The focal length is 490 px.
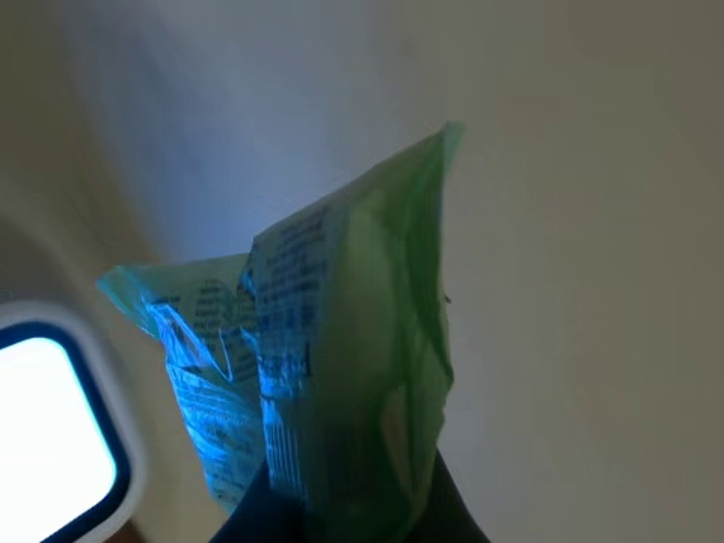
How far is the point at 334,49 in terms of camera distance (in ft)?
0.472

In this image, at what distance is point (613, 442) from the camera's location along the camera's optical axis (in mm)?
172

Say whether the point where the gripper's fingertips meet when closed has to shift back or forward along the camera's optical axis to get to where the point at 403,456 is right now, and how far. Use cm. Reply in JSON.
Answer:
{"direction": "back", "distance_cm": 3.3}

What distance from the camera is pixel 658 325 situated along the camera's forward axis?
5.97 inches

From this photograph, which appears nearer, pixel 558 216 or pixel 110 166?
pixel 558 216

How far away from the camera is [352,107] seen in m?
0.149

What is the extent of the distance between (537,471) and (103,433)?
0.525ft

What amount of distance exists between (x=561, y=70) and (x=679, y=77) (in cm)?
2.8

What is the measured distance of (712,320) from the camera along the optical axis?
14.7cm

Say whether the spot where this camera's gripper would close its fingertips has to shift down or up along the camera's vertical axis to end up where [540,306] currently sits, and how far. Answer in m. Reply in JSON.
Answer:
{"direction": "up", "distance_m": 0.023}

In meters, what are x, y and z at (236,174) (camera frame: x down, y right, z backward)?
(-0.034, -0.044, -0.168)

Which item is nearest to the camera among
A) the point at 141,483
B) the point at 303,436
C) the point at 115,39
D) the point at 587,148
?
the point at 303,436

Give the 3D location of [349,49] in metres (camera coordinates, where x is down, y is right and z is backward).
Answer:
(-0.065, -0.004, -0.143)

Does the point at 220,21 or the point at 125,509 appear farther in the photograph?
the point at 125,509

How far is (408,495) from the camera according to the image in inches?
2.41

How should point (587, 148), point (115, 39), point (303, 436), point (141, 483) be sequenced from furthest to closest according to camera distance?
point (141, 483) → point (115, 39) → point (587, 148) → point (303, 436)

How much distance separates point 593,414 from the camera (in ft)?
0.555

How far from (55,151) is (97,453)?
114mm

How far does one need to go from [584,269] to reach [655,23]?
67 millimetres

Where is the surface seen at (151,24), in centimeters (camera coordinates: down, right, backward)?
(-7.9, -6.8, -15.4)

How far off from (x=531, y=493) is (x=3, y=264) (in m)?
0.243

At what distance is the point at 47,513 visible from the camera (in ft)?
0.509

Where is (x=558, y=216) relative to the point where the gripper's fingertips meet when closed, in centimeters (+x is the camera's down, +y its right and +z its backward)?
(-5.1, 6.2, -5.1)

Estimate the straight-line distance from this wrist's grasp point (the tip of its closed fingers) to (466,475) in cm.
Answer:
11.8

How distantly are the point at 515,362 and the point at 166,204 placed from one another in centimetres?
13.7

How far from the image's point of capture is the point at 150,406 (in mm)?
223
